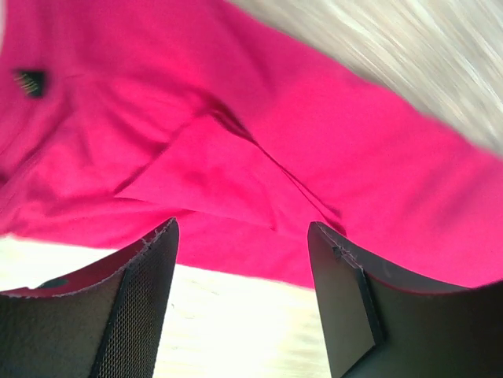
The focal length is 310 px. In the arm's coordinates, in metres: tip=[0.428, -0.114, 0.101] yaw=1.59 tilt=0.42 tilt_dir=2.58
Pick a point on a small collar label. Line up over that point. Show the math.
Small collar label: pixel (30, 82)
Spot straight below the gripper: (220, 165)
Error right in the picture: about -0.101 m
Error up in the picture: about 0.057 m
Picture right, in the arm's axes = (cos(yaw), sin(yaw)) = (cos(1.59), sin(1.59)) = (-0.019, 1.000)
Picture up, in the arm's axes = (-sin(yaw), cos(yaw)) = (-1.000, -0.019)
Move = error right * picture right + error up * picture up = -0.101 * (-0.019, 1.000) + 0.057 * (-1.000, -0.019) = (-0.055, -0.102) m
New position = tip + move = (0.428, -0.114) + (-0.055, -0.102) = (0.373, -0.216) m
Length of the move = sqrt((-0.055)^2 + (-0.102)^2) = 0.116 m
Lined up to begin with (within 0.02 m)? 0.116 >= 0.02, so no
